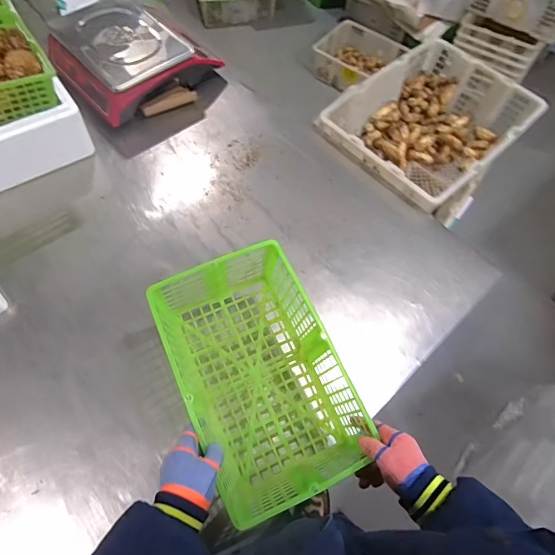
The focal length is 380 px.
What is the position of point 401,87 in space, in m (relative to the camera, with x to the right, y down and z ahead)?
(0.335, -0.516, 1.087)

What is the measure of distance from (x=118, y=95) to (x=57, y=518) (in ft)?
2.583

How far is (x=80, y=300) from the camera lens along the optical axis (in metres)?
0.668

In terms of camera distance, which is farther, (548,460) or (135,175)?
(548,460)

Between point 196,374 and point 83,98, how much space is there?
0.716 metres

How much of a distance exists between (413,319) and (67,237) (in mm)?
684

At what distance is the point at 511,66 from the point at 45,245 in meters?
1.984

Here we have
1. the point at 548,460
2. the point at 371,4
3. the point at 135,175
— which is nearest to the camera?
the point at 135,175

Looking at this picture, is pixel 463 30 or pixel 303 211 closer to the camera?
pixel 303 211

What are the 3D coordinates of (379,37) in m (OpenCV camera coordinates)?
(0.539, -1.286, 2.142)

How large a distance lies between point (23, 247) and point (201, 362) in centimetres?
43.3

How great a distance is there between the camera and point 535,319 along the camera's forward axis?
1551 mm

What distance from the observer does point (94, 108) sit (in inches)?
34.45

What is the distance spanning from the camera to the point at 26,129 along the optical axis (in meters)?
0.728

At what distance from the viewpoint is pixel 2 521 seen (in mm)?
516

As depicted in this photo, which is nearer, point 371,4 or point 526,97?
point 526,97

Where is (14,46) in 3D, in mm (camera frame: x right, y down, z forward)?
(-487, -424, 695)

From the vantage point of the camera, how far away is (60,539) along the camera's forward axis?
0.515m

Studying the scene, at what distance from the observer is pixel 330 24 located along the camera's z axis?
235.1 cm

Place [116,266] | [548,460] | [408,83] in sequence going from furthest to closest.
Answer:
[408,83]
[548,460]
[116,266]

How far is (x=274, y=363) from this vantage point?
62.6cm

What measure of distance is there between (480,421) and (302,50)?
1827 mm

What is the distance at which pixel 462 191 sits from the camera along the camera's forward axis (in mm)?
1067
